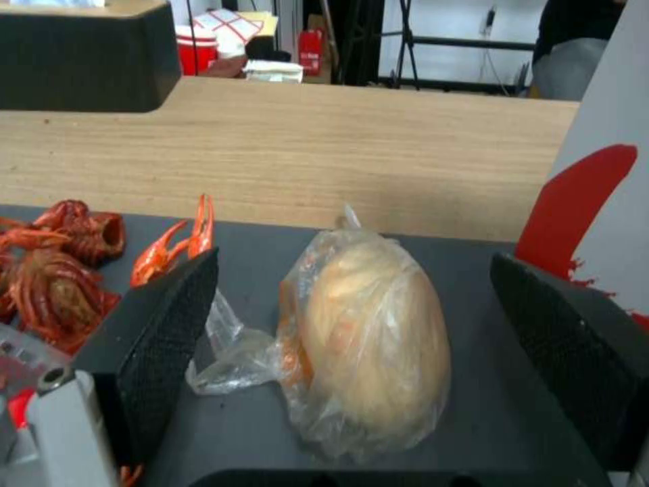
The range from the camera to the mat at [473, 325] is 20.7 centimeters.
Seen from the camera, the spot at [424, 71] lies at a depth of 235.4 centimeters.
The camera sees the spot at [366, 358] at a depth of 14.0 centimeters.
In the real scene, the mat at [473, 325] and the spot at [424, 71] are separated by 243.4 centimeters, point to point.
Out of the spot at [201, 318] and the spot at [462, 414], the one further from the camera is the spot at [462, 414].
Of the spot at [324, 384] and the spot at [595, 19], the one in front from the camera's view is the spot at [324, 384].
